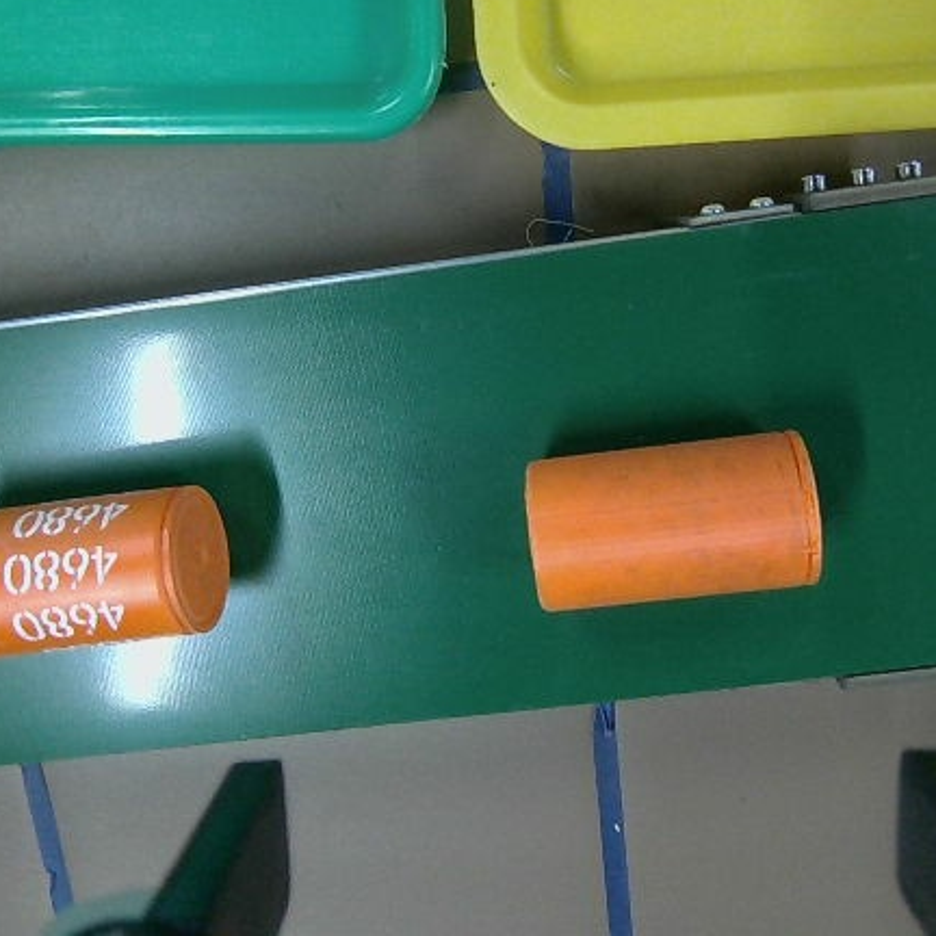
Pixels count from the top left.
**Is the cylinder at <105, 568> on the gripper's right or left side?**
Left.

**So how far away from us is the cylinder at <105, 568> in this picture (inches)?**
11.6 inches.

